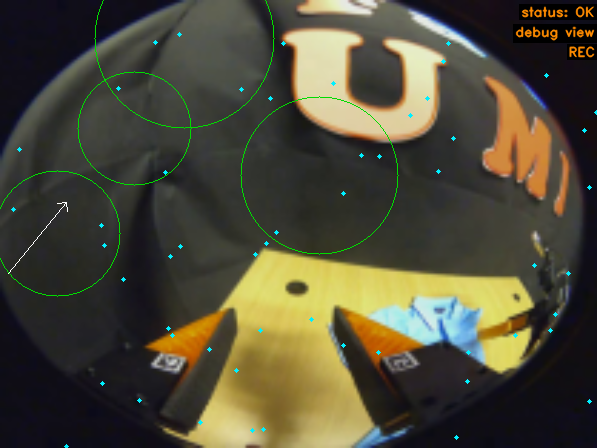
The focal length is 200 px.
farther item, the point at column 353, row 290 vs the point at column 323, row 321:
the point at column 353, row 290
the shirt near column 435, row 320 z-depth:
0.351 meters
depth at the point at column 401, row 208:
0.422 meters
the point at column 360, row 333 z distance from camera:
0.101 meters
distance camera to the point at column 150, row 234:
0.406 meters
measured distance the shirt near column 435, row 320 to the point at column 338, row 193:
0.423 meters
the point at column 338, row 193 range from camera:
0.445 meters
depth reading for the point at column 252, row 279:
0.488 meters
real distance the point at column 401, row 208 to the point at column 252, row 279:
0.415 meters
